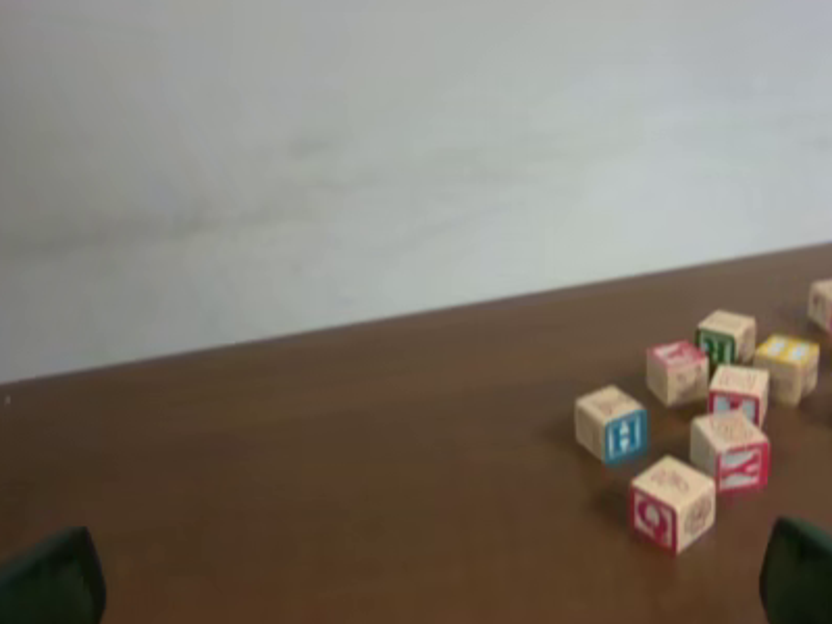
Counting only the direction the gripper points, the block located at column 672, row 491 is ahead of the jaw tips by 0.194m.
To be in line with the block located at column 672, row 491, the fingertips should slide 0.119m right.
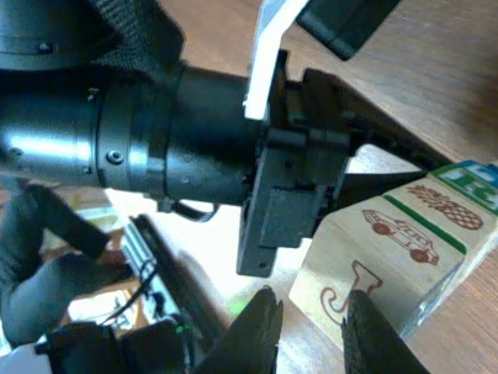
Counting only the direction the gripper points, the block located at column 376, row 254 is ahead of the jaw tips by 0.010m.
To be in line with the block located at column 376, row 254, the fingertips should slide 0.017m right.
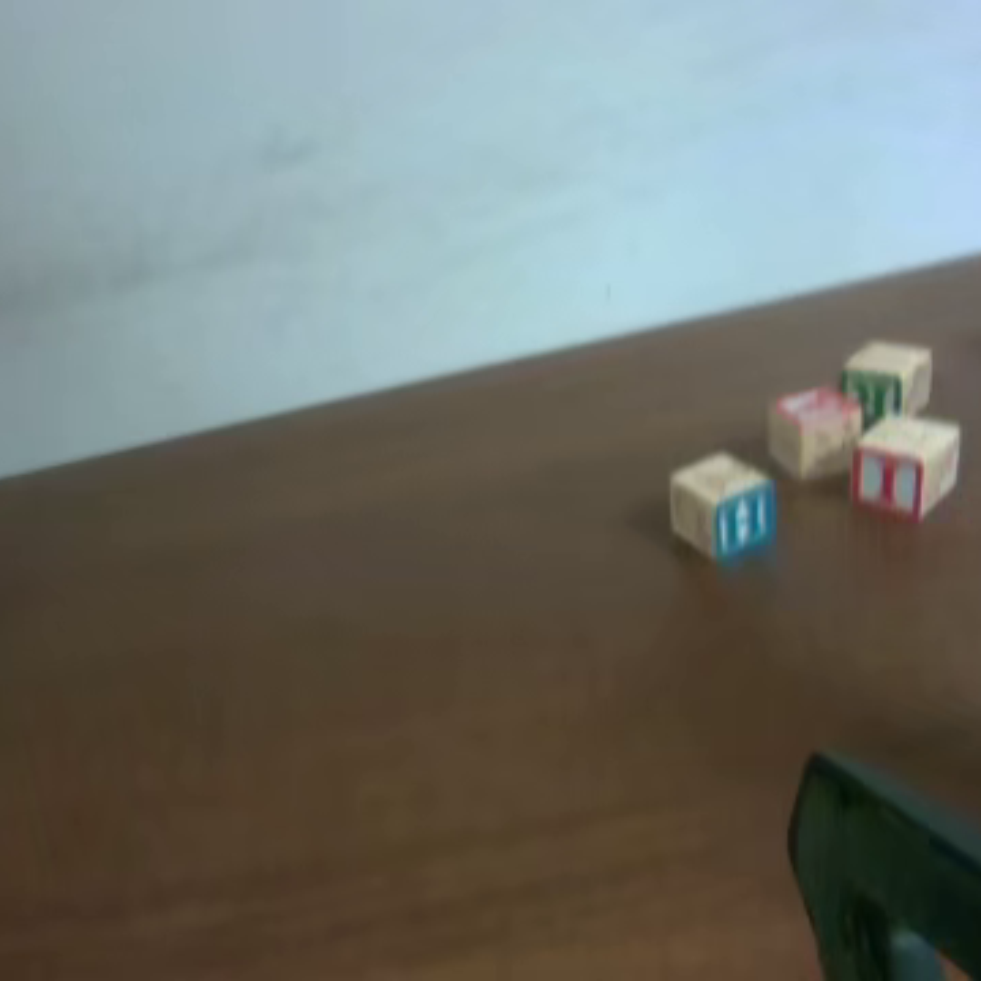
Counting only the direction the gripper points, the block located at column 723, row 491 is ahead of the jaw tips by 0.268m.
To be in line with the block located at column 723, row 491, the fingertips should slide 0.153m right.
